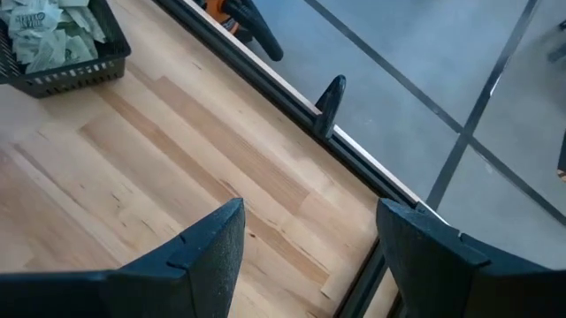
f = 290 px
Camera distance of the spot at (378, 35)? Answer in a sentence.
The depth is 191.3 centimeters.
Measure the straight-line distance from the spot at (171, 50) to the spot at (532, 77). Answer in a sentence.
My estimate is 296.5 centimeters.
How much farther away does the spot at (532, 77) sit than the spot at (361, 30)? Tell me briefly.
Looks like 45.8 centimeters.
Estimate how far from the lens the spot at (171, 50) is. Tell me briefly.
36.0 centimeters or so.
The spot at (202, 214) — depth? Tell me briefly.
30.2 centimeters.
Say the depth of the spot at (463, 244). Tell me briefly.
Maybe 6.9 centimeters.
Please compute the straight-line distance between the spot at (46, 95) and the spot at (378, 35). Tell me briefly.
~198.5 centimeters
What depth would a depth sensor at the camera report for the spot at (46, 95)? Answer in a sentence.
The spot at (46, 95) sits about 29.2 centimeters away.
